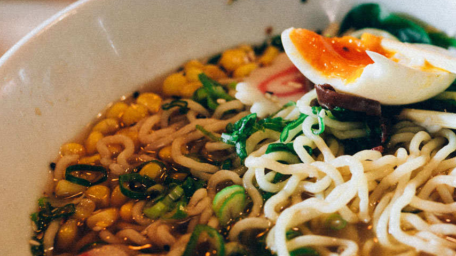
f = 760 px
How long is the orange egg yolk in actual size, in centimeters?
=> 3.0 centimetres.
The soft boiled egg half: how long, in centimeters?
=> 5.2 centimetres.
Where along the depth axis is the orange egg yolk, counting from the camera, in centimeters?
=> 24.0 centimetres.
Range to the soft boiled egg half, in centimeters?
=> 23.6 centimetres.
